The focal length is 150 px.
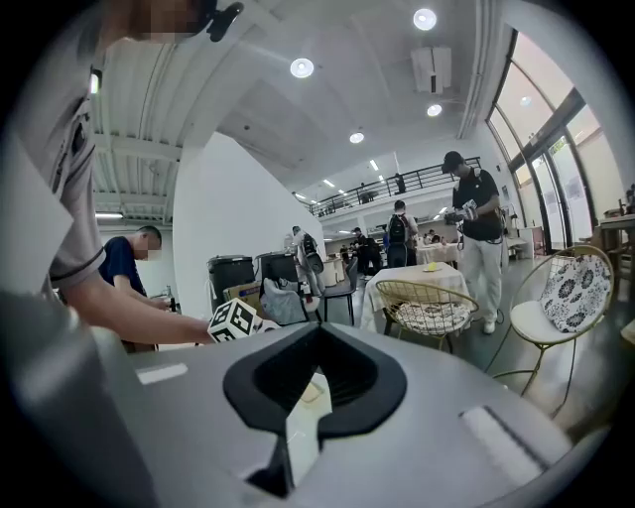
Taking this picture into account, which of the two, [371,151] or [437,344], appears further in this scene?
[371,151]

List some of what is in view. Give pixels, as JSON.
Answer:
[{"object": "gold wire chair", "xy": [422, 303]}]

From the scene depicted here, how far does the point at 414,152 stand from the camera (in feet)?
16.57

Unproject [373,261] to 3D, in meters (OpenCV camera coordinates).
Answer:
(1.130, 0.235, 3.114)

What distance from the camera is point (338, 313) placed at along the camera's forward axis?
2.19 m

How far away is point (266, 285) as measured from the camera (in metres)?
1.33

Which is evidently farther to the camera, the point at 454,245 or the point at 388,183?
the point at 388,183

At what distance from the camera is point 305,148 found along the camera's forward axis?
18.694ft

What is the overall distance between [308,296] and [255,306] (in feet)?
2.29

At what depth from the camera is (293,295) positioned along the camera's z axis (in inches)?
48.14

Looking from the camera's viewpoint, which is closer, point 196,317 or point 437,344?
point 437,344

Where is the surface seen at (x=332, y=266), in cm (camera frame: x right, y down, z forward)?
(35.0, 46.9, 437.5)

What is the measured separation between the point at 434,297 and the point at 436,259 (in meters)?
1.57

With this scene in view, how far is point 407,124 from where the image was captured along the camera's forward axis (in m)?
4.16

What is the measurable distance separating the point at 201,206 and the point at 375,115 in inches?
236.48

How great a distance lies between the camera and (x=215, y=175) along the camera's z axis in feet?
6.68

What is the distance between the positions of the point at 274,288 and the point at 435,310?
1247mm

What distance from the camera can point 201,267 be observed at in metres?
1.30
